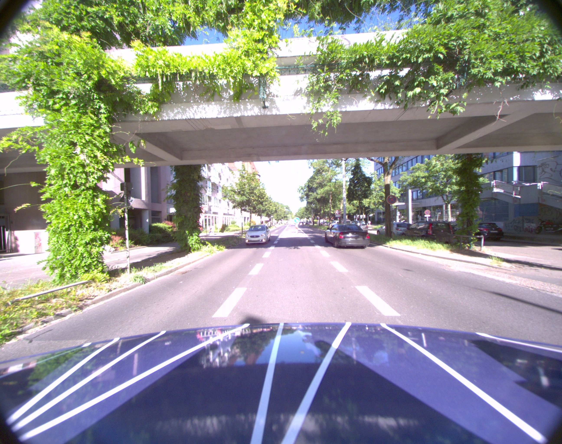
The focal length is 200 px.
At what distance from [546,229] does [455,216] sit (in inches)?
470

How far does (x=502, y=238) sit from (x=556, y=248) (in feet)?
8.94

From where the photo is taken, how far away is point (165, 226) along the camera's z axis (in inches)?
760

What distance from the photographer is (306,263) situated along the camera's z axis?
7.98 meters

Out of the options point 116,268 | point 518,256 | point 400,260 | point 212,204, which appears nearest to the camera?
point 116,268

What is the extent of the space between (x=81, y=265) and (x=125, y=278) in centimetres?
122

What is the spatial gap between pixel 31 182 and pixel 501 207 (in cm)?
4589

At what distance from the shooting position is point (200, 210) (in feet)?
35.1

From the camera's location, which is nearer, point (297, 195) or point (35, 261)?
point (35, 261)

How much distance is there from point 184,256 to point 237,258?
9.30ft

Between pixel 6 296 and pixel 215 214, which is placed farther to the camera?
pixel 215 214

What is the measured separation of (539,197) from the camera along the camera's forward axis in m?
15.2

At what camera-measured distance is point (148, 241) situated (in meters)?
13.4

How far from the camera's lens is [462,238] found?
9348mm

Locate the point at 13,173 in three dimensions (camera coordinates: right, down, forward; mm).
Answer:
(-13539, -2557, 9938)

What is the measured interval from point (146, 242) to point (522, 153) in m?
20.7

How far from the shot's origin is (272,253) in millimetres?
10723

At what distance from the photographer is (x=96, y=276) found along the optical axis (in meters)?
4.95

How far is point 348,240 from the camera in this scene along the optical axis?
10146mm

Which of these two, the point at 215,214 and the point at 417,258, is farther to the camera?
the point at 215,214

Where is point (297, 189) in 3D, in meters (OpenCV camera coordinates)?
(4.67, -10.37, 59.61)

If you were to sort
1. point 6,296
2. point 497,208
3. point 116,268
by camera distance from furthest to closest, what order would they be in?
point 497,208 > point 116,268 > point 6,296

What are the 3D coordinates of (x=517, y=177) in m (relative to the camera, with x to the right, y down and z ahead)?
(29.54, -5.92, 24.72)
